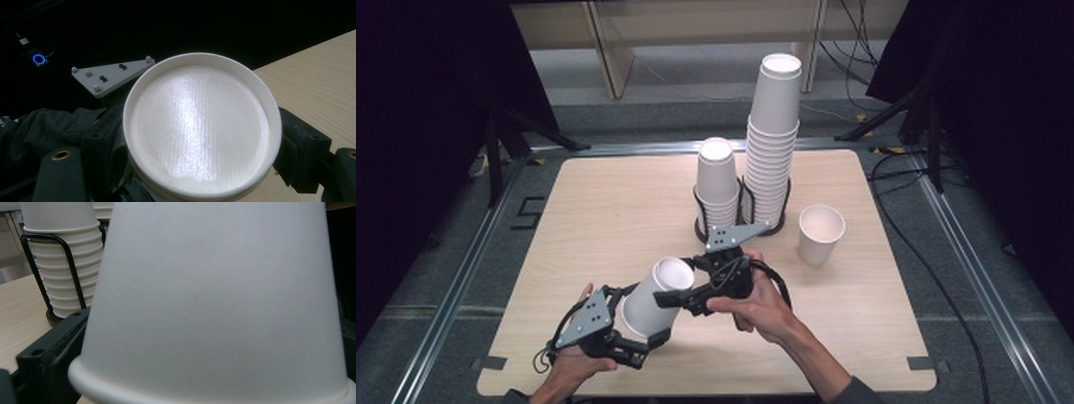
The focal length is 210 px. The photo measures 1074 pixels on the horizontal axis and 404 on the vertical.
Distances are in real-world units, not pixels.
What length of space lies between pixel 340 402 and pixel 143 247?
2.70 inches

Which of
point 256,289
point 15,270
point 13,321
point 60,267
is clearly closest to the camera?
point 256,289

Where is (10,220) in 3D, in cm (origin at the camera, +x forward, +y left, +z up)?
(108.4, 86.3, 43.0)

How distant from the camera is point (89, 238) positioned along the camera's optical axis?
256 mm

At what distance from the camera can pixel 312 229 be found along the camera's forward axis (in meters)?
0.061

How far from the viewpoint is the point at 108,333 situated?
6.4 cm

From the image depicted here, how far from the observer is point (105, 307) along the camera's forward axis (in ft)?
0.218

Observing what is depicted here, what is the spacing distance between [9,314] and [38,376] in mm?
339

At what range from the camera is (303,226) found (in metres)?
0.059

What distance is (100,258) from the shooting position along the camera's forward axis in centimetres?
28.1

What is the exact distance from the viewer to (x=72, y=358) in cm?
7.6

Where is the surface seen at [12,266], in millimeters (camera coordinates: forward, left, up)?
(1164, 913, 205)

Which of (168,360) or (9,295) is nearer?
(168,360)

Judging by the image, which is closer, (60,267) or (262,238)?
(262,238)

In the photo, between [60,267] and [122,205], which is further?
[60,267]

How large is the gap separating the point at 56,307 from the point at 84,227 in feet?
0.378

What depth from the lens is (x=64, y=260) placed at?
0.248 metres

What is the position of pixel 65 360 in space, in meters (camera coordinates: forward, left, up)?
(0.073, 0.039, -0.020)

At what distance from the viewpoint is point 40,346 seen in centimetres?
7.1

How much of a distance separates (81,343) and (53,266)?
213 mm

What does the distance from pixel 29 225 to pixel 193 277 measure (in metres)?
0.264

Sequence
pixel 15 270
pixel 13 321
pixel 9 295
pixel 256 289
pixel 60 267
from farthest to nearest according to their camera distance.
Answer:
pixel 15 270
pixel 9 295
pixel 13 321
pixel 60 267
pixel 256 289

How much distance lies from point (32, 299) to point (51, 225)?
0.194m
